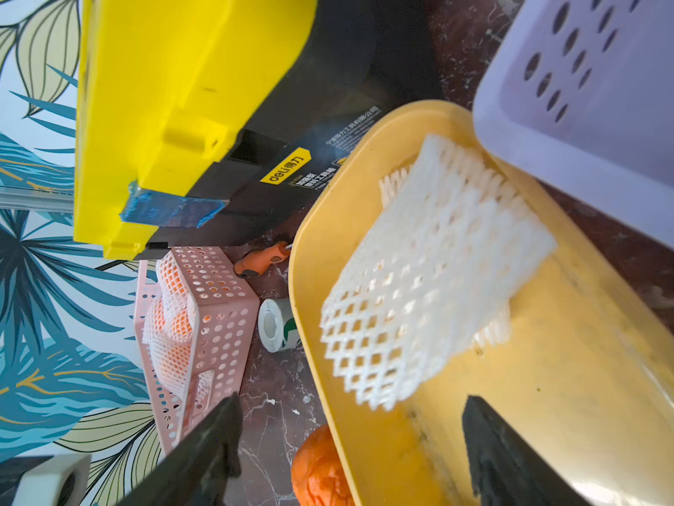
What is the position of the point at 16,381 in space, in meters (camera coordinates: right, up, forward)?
(-0.598, -0.225, 0.563)

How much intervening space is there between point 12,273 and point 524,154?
87.0 centimetres

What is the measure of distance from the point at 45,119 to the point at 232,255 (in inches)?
13.63

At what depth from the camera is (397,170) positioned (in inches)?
6.77

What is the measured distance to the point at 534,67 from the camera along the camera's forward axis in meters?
0.106

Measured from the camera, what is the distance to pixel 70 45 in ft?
1.176

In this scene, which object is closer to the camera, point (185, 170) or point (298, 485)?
point (185, 170)

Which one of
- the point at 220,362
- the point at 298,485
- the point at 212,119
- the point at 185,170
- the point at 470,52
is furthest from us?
the point at 220,362

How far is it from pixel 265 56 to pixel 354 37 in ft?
0.107

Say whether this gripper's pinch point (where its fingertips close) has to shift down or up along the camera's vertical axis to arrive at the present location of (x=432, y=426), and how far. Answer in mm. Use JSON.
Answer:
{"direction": "down", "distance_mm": 64}

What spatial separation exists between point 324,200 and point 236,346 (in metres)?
0.273

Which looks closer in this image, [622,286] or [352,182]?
[622,286]

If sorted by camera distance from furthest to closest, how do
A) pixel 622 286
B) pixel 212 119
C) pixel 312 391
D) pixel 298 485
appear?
1. pixel 312 391
2. pixel 298 485
3. pixel 212 119
4. pixel 622 286

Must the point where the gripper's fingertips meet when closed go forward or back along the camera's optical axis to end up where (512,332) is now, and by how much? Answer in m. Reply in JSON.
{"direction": "forward", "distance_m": 0.064}

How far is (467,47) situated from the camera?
18.4 cm

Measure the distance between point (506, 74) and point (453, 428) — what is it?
190mm

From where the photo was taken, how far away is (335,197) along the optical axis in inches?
7.44

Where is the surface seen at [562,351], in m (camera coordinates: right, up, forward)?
(0.118, -0.048, 0.143)

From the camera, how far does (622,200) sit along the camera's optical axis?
0.071 metres

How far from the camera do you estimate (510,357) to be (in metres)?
0.161

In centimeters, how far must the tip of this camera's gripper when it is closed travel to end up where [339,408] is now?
10.1

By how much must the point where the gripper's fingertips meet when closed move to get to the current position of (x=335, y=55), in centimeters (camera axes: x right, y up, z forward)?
(-0.5, 11.5, 0.6)

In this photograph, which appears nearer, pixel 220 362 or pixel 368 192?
pixel 368 192

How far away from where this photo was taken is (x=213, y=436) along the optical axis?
0.261ft

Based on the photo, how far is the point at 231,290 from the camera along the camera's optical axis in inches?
14.74

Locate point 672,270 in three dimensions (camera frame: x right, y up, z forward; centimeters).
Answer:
(14.6, -0.7, 11.6)

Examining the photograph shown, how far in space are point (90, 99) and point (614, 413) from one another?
0.885ft
